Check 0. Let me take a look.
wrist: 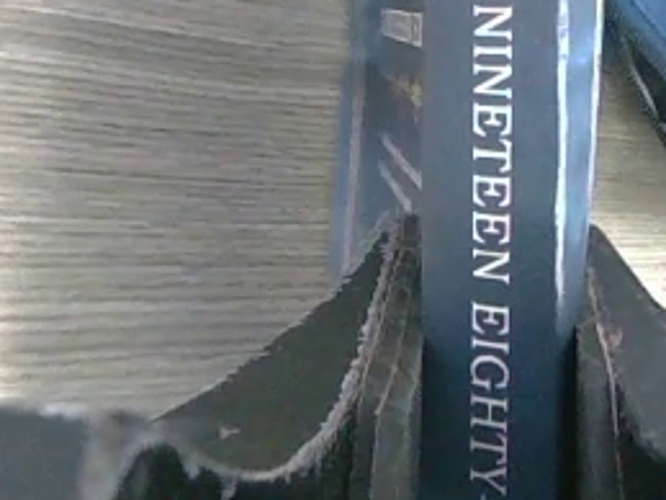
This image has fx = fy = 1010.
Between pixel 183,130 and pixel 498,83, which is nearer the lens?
pixel 498,83

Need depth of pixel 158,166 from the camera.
0.23 m

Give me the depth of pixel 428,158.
0.10 m

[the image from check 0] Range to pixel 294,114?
0.25 m

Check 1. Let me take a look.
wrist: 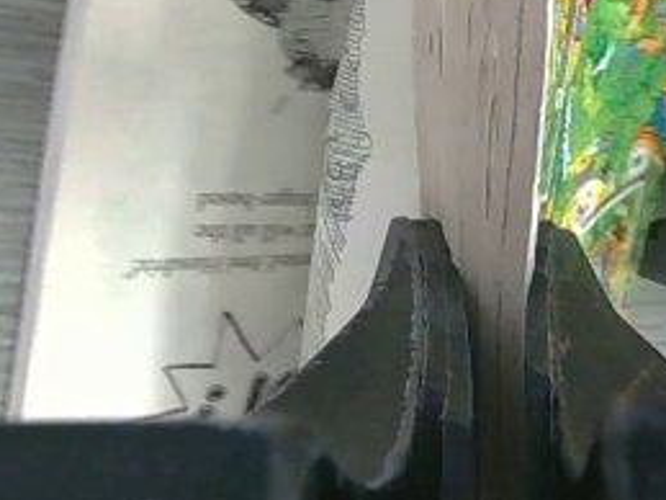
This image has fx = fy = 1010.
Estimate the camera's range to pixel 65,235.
0.19 m

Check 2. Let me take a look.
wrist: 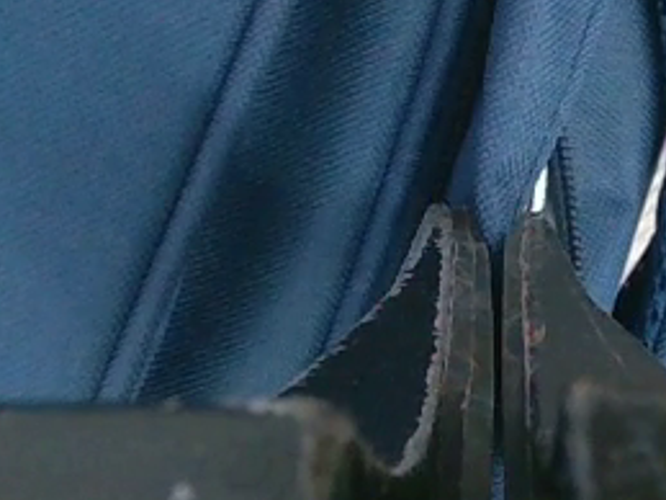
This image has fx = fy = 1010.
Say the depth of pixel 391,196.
0.16 m

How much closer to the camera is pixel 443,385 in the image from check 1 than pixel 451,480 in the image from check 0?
0.02 m

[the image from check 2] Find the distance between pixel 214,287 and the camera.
0.17 m

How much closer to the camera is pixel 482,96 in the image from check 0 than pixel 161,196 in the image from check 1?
0.10 m

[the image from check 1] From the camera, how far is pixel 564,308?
0.10 m

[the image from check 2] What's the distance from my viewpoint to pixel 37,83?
0.15 m

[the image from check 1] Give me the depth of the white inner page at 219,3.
0.19 m

